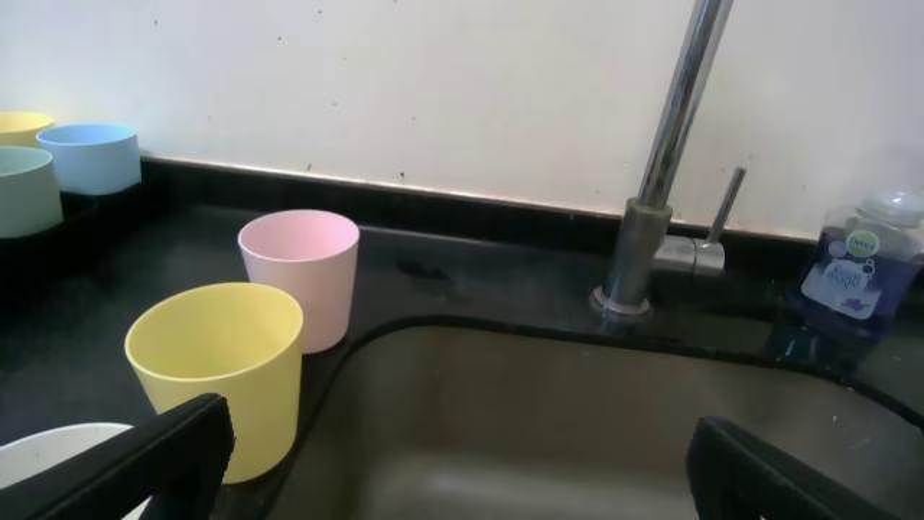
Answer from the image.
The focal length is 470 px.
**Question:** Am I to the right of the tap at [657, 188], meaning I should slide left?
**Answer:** No

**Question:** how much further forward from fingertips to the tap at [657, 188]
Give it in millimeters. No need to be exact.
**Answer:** 293 millimeters

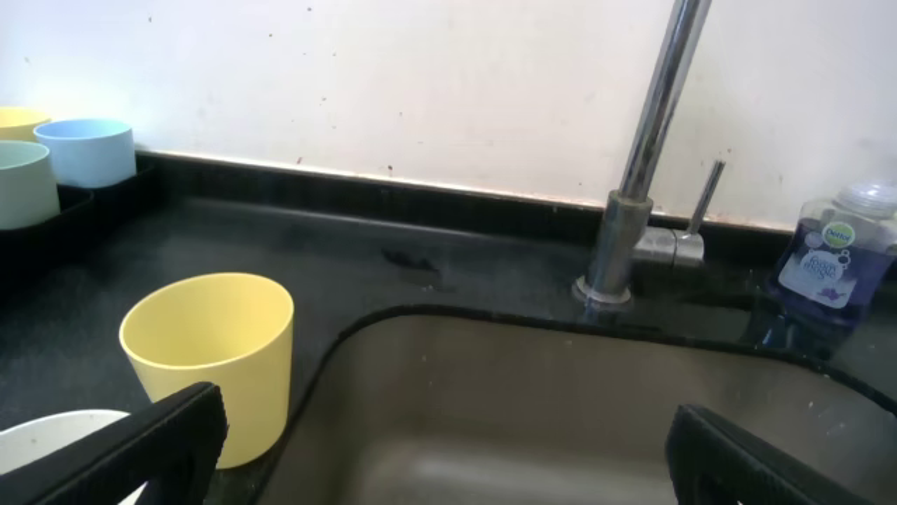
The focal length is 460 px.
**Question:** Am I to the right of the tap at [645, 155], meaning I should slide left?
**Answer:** No

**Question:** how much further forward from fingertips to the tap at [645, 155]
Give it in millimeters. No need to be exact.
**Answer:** 292 millimeters

